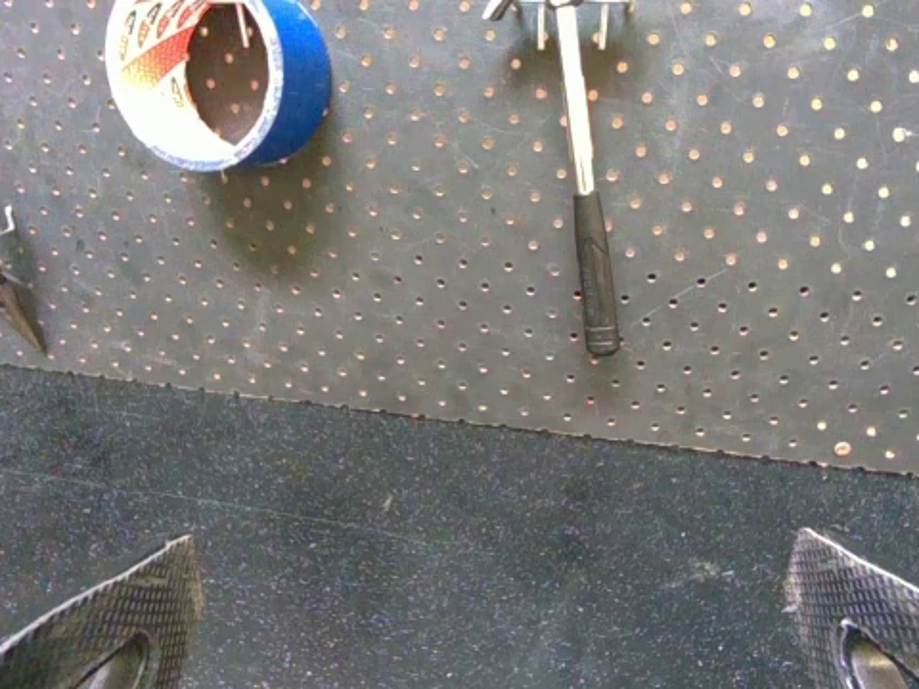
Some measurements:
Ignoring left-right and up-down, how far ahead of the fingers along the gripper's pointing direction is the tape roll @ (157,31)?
about 256 mm
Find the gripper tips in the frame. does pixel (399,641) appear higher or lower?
lower
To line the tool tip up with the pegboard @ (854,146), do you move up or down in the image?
up
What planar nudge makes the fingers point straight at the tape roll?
left: 166 mm; up: 67 mm
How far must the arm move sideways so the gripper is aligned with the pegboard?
right: 160 mm
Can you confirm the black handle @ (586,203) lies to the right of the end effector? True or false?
true
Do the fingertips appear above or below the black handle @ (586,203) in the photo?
below
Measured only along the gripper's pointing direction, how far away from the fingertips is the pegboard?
about 226 mm
